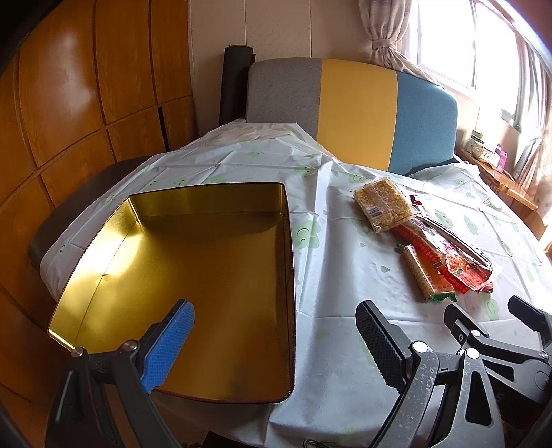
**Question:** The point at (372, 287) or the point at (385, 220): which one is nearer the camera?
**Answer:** point at (372, 287)

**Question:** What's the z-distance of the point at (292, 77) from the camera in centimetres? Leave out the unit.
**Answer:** 80.8

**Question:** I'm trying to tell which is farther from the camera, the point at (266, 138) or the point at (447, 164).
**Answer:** point at (447, 164)

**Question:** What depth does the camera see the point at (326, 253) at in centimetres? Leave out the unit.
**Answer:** 27.5

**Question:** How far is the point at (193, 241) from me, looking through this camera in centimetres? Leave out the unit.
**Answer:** 29.2

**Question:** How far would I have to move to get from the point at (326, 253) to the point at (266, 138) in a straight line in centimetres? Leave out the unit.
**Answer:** 45.6

